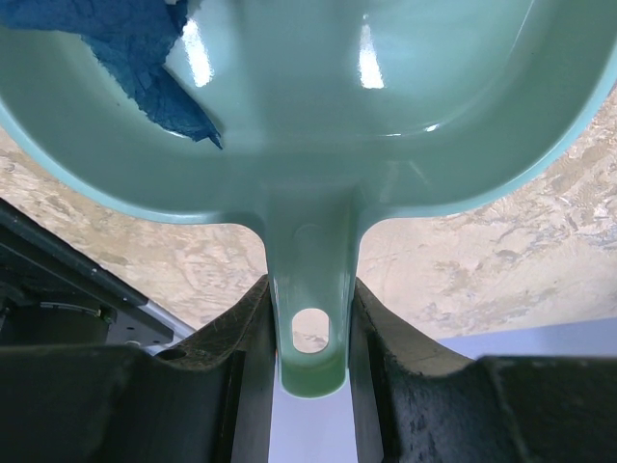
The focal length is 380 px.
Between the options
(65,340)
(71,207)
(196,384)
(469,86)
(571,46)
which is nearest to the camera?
(196,384)

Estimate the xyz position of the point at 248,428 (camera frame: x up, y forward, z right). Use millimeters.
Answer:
(-38, 76, -14)

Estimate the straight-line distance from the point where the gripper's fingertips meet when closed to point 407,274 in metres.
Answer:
0.157

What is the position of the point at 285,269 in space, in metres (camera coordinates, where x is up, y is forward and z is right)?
(-0.010, 0.113, -0.009)

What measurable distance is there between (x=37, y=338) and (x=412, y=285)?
0.862ft

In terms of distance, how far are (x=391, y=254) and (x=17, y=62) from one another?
0.218 m

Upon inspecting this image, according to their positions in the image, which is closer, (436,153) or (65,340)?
(436,153)

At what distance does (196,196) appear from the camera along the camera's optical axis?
0.102m

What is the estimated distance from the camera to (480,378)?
1.44 inches

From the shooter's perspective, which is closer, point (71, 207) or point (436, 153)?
point (436, 153)

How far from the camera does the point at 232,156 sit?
115mm

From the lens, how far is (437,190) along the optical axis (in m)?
0.103

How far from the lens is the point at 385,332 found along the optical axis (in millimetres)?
89

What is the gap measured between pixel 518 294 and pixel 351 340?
28.0 centimetres

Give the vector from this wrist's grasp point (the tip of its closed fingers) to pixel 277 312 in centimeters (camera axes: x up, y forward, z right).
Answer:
(-0.6, -2.8, -1.1)

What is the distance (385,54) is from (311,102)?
25 millimetres

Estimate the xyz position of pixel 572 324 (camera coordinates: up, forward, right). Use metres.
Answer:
(-0.102, 0.437, 0.299)

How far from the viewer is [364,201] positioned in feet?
0.336

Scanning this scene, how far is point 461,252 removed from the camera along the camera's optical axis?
265 millimetres

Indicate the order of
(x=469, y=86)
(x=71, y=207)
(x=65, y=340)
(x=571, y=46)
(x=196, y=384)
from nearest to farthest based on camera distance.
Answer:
(x=196, y=384)
(x=571, y=46)
(x=469, y=86)
(x=71, y=207)
(x=65, y=340)

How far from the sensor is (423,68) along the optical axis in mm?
112

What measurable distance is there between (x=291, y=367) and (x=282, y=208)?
0.207 feet

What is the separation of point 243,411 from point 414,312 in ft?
1.030

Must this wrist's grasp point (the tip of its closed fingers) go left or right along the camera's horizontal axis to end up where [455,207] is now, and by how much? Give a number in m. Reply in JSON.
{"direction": "right", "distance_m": 0.038}

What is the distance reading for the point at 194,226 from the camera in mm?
217

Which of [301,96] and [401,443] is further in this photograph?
[301,96]

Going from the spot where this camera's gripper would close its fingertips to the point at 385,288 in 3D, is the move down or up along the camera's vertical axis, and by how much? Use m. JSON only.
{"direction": "down", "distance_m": 0.024}
